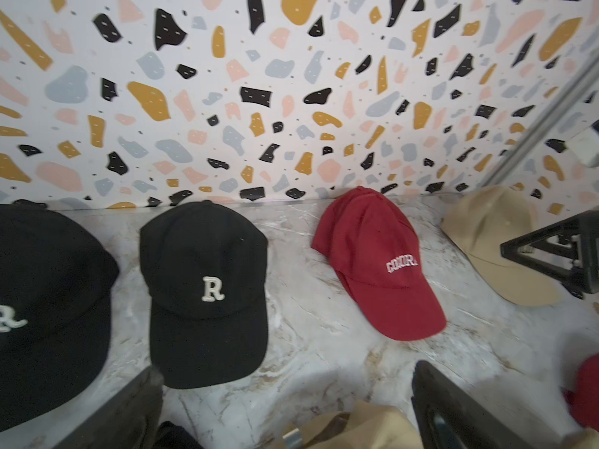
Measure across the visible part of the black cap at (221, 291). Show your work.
Real size ≈ 15.9 cm
Edges: (152, 299), (264, 287)
Size in the image = √((264 − 152)² + (299 − 287)²) = 113 px
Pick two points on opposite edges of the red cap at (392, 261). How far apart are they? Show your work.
Real size ≈ 14.9 cm
Edges: (350, 295), (418, 242)
Size in the image = √((418 − 350)² + (295 − 242)²) = 86 px
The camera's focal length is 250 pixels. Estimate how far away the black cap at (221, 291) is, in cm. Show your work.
Distance from the camera = focal length × real size ÷ size in the image = 250 × 15.9 ÷ 113 = 35.2 cm
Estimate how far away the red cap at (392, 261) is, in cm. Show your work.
Distance from the camera = focal length × real size ÷ size in the image = 250 × 14.9 ÷ 86 = 43.3 cm
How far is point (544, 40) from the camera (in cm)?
44.6
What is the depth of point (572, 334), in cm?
46.2
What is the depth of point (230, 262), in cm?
35.0
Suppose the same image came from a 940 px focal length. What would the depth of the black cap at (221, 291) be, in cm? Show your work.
Distance from the camera = focal length × real size ÷ size in the image = 940 × 15.9 ÷ 113 = 132.3 cm
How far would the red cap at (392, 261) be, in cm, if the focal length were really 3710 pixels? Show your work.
Distance from the camera = focal length × real size ÷ size in the image = 3710 × 14.9 ÷ 86 = 642.8 cm
